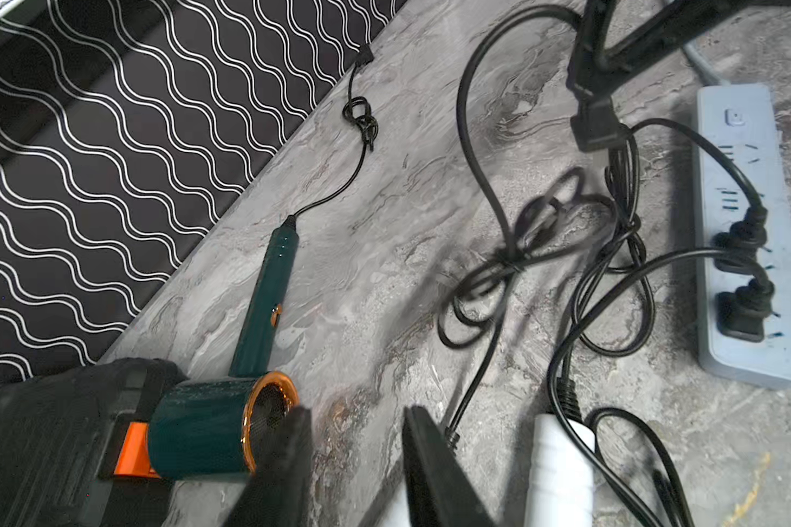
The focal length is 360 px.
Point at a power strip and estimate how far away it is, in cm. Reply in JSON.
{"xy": [733, 109], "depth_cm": 29.3}
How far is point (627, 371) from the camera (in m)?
0.253
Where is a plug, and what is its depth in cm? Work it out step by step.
Position in the image: (744, 308)
Opposite edges: (737, 338), (748, 283)
Span in the image = sqrt((748 - 737)^2 + (338 - 283)^2) = 56 px
Real span: about 3.3 cm
Depth = focal length * real span / span in the image = 360 * 3.3 / 56 = 21.2 cm
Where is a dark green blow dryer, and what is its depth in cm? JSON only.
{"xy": [216, 421], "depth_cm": 27.3}
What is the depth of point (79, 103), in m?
0.411
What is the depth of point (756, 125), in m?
0.280
